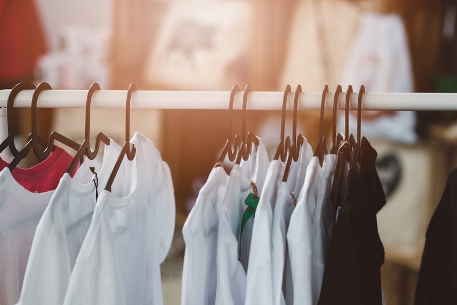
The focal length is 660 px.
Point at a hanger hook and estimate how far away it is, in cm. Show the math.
Position in the image: (281, 140)
Endpoints: (281, 159), (287, 84)
Span in pixels = √((287 - 281)² + (159 - 84)²) = 75 px
Real span ≈ 11.2 cm
Distance from the camera = focal length × real span / span in pixels = 660 × 11.2 / 75 = 98.6 cm
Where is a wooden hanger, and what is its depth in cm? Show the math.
Position in the image: (127, 140)
Endpoints: (110, 190), (134, 84)
Span in pixels = √((134 - 110)² + (190 - 84)²) = 109 px
Real span ≈ 16.5 cm
Distance from the camera = focal length × real span / span in pixels = 660 × 16.5 / 109 = 99.9 cm
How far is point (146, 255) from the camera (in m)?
1.062
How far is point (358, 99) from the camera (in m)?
0.992
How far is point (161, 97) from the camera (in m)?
1.012
